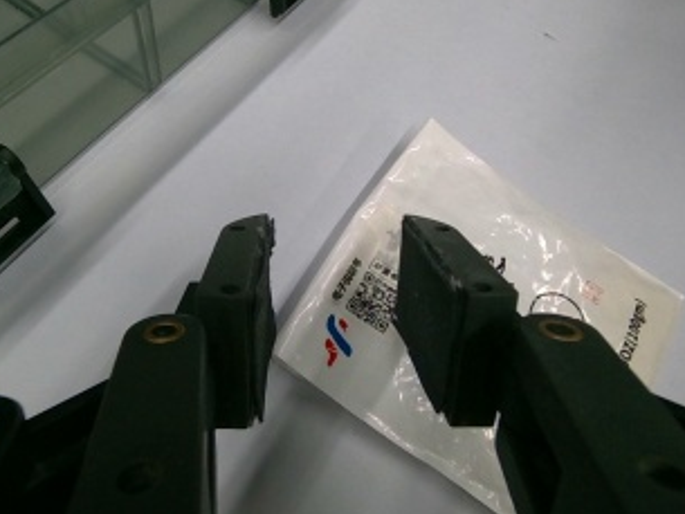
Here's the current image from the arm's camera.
For this image, determine the depth of the small packet @ (443, 189). The depth is 136 mm.
What's the depth to the spot at (295, 414)? It's 109 mm away.
Estimate the camera's range to the spot at (463, 225). About 134 mm.
Please identify which of the spot at (232, 479) and the spot at (351, 120) is nearest the camera. The spot at (232, 479), I think.
How far does the spot at (351, 120) sit from the small packet @ (443, 189)? Roughly 35 mm.
